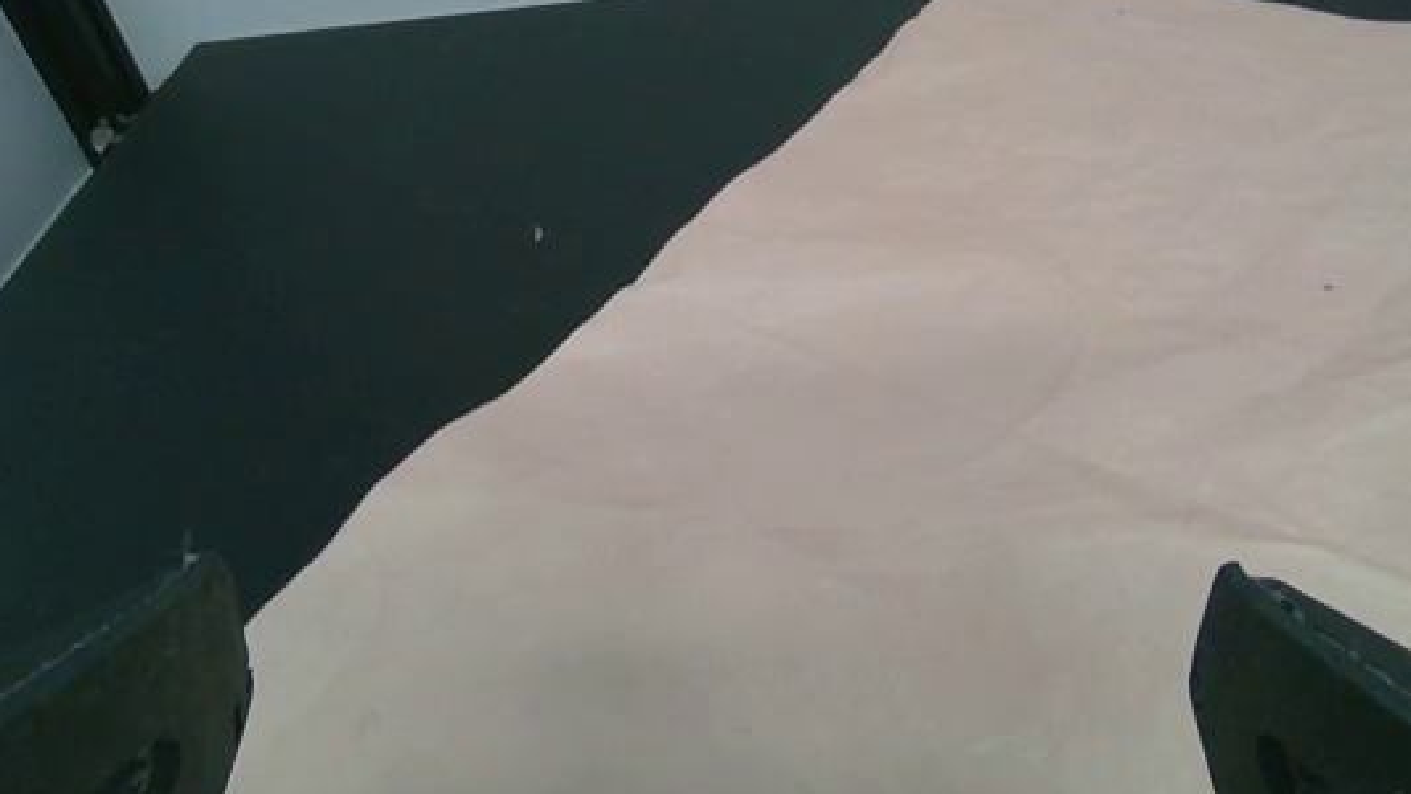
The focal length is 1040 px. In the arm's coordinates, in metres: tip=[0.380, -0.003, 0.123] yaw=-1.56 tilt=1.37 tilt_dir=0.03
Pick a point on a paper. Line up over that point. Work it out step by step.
Paper: pixel (800, 599)
Where the gripper would land: below the picture
Offset right in the picture: about 0.007 m
Offset up in the picture: about 0.083 m
Picture right, in the arm's axes = (cos(yaw), sin(yaw)) = (cos(-1.56), sin(-1.56)) = (0.011, -1.000)
Picture up, in the arm's axes = (-sin(yaw), cos(yaw)) = (1.000, 0.011)
Move = offset right * picture right + offset up * picture up = 0.007 * (0.011, -1.000) + 0.083 * (1.000, 0.011) = (0.083, -0.006) m
New position = tip + move = (0.380, -0.003) + (0.083, -0.006) = (0.463, -0.009) m
Distance to move = sqrt(0.083^2 + (-0.006)^2) = 0.083 m
Lined up to begin with (within 0.02 m)? 0.083 >= 0.02, so no
